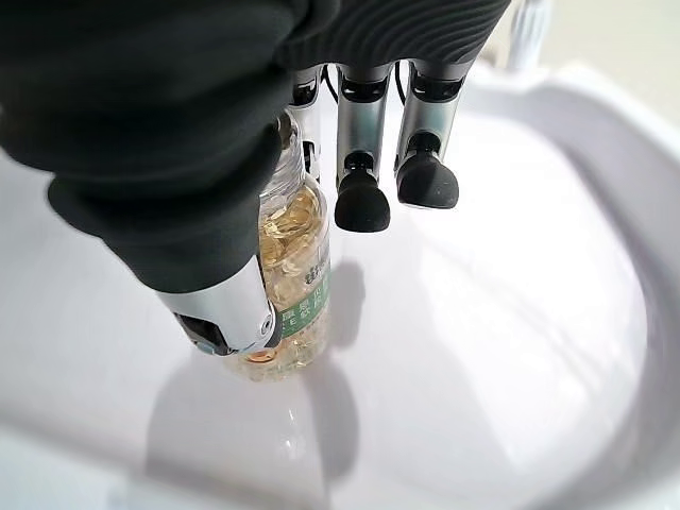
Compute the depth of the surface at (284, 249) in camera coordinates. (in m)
0.106
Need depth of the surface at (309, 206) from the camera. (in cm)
11.0
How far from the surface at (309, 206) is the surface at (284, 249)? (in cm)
1.7
